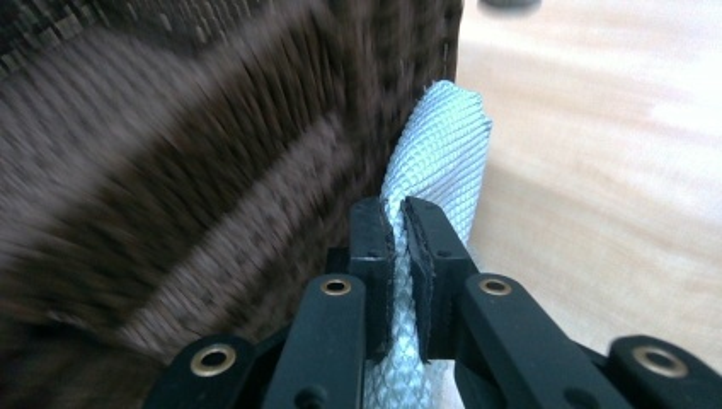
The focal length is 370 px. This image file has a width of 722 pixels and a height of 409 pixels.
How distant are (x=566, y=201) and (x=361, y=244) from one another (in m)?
0.14

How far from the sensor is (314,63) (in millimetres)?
102

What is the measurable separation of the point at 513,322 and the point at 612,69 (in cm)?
24.6

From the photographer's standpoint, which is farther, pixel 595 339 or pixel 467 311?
pixel 595 339

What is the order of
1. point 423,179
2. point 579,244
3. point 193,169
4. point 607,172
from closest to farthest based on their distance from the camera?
1. point 193,169
2. point 423,179
3. point 579,244
4. point 607,172

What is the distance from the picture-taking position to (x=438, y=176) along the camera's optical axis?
131 millimetres

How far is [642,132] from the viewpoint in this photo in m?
0.20

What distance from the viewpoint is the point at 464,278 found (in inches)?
2.98

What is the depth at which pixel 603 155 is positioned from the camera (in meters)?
0.20

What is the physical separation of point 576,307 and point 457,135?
3.47 inches

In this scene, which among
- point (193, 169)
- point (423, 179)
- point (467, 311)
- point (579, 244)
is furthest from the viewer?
point (579, 244)

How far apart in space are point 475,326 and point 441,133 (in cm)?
9.2

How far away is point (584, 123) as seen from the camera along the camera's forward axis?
21.1 centimetres

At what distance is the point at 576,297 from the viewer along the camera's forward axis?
156 mm

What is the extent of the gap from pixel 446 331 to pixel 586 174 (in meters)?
0.16

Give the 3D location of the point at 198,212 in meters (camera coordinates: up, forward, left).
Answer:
(-0.002, 0.094, 0.041)

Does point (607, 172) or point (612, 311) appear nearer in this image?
point (612, 311)

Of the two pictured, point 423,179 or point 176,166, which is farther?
point 423,179

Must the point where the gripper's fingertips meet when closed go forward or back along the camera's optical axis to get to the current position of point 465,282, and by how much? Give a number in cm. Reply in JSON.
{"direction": "back", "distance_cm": 4.2}

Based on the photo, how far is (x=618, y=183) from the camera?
185 mm

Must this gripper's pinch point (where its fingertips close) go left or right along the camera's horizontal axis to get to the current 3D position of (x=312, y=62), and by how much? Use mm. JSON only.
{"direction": "left", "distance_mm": 22}

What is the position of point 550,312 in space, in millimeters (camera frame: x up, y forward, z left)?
(-45, 154, -80)

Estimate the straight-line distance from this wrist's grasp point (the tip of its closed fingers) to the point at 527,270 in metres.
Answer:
0.09

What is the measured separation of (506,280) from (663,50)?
26.3cm

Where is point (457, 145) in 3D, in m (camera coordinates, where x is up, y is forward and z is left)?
(0.022, 0.141, -0.037)

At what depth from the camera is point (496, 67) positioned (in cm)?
25.0

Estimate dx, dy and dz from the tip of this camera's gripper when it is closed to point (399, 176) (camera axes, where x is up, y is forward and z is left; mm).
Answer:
(16, 14, -4)
